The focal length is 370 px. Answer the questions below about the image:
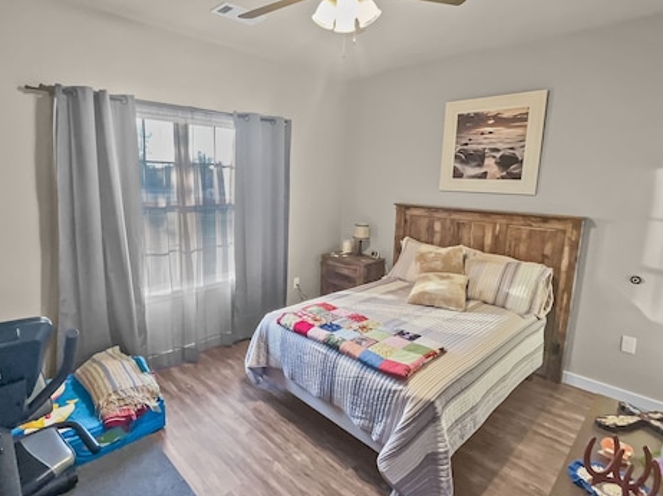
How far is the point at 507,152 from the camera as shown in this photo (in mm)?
3127

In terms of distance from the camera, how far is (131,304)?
8.49 feet

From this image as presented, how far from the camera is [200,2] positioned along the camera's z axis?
2212 mm

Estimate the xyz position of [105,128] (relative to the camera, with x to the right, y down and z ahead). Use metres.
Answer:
(-1.50, -0.79, 2.32)

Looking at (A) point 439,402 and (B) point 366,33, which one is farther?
(B) point 366,33

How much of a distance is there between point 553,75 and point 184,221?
3.01 meters

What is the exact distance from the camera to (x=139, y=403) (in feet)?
6.99

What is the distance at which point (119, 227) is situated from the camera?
2463 millimetres

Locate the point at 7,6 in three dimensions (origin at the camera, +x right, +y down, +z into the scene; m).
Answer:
(-1.87, -1.39, 1.95)

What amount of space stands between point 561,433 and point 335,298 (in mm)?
1625

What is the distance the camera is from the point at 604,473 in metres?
1.08

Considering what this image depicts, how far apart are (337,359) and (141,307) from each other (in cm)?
158

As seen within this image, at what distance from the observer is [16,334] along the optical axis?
98cm

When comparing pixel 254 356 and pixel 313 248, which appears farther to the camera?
pixel 313 248

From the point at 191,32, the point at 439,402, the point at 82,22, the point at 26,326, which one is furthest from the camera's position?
the point at 191,32

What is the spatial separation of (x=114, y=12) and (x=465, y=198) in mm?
3042

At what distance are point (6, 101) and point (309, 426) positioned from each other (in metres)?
2.66

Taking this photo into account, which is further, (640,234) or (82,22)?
(640,234)

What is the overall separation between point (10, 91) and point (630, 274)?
4.13 metres

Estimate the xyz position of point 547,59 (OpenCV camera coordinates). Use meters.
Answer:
(1.59, -1.41, 2.88)

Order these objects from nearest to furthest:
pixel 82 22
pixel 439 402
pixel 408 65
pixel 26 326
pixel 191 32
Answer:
1. pixel 26 326
2. pixel 439 402
3. pixel 82 22
4. pixel 191 32
5. pixel 408 65

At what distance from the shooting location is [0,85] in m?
1.98

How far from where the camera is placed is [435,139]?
3508 mm
